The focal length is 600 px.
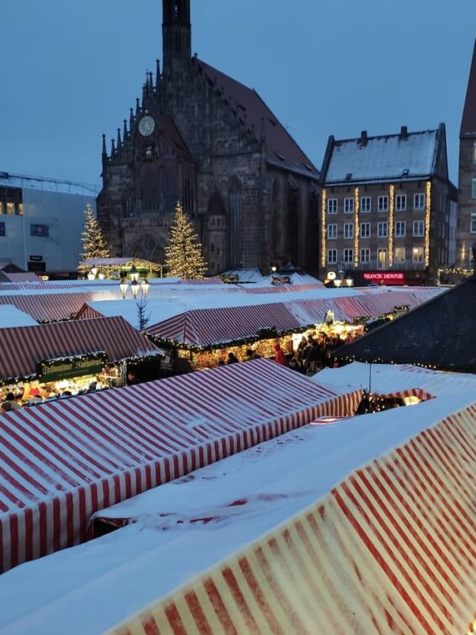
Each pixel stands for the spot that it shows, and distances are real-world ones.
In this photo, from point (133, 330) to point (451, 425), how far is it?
11442mm

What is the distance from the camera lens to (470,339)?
42.4 ft

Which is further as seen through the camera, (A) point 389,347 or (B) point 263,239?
(B) point 263,239

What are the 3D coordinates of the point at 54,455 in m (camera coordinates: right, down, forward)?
(-1.89, 1.42, 6.23)

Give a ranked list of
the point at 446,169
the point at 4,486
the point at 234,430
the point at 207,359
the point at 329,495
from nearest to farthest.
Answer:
the point at 329,495, the point at 4,486, the point at 234,430, the point at 207,359, the point at 446,169

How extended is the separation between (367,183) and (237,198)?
13293 millimetres

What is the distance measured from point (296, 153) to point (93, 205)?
26.0m

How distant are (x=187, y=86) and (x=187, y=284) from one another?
126 ft

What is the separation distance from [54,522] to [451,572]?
3395mm

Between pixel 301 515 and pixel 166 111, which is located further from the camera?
pixel 166 111

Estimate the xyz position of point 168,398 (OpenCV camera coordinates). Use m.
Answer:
(-0.92, 1.07, 8.01)

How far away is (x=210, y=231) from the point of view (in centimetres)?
5997

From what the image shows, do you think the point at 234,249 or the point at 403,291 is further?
the point at 234,249

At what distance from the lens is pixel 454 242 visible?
61957 mm

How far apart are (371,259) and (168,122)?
25.9 m

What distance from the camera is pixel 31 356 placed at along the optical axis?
13.8 metres

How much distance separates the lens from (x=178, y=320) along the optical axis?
59.3 ft

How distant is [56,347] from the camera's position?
47.2 feet

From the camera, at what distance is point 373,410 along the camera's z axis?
434 inches

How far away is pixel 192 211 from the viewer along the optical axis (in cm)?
6104

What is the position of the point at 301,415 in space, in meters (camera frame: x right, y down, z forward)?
(0.90, 1.40, 8.60)

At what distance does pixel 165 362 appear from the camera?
18.7m

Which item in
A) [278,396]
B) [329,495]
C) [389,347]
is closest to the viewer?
[329,495]
